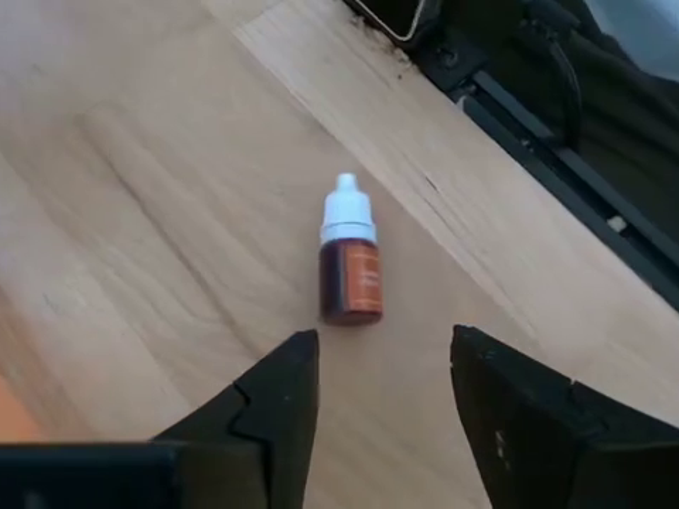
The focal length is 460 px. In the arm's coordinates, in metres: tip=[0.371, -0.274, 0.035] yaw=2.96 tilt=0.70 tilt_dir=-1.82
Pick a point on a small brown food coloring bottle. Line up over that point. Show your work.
Small brown food coloring bottle: pixel (350, 265)
Spot straight below the gripper: (366, 358)
Error right in the picture ≈ -0.006 m
Error up in the picture ≈ 0.025 m
Picture right, in the arm's axes = (cos(yaw), sin(yaw)) = (cos(2.96), sin(2.96)) = (-0.984, 0.181)
Picture up, in the arm's axes = (-sin(yaw), cos(yaw)) = (-0.181, -0.984)
Move = error right × picture right + error up × picture up = -0.006 × (-0.984, 0.181) + 0.025 × (-0.181, -0.984) = (0.001, -0.026) m
Target = tip + move = (0.371, -0.274) + (0.001, -0.026) = (0.372, -0.300) m
Length of the move = √(0.001² + (-0.026)²) = 0.026 m
Already lined up (within 0.02 m)? 0.026 ≥ 0.02, so no
